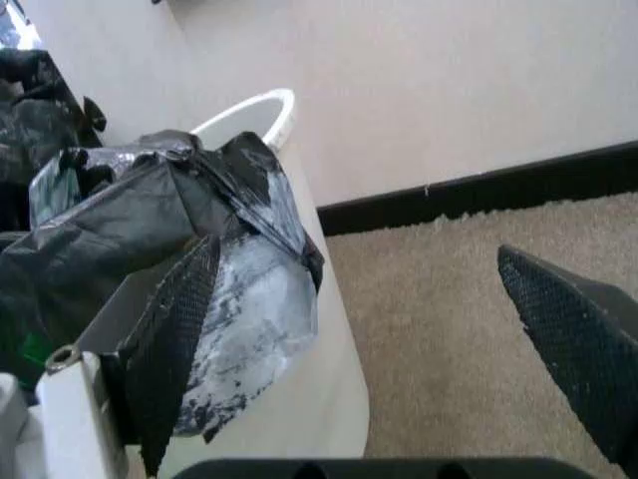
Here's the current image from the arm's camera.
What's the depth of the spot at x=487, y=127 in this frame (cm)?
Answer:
45.3cm from the camera.
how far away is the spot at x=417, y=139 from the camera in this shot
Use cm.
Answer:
Approximately 50.3cm.
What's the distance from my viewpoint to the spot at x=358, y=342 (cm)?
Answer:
It's roughly 45.3cm from the lens.
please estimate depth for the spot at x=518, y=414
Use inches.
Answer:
The spot at x=518, y=414 sits about 12.1in away.
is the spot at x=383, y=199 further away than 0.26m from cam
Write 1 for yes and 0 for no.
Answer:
1
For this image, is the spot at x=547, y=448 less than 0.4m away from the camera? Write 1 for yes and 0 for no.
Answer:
1
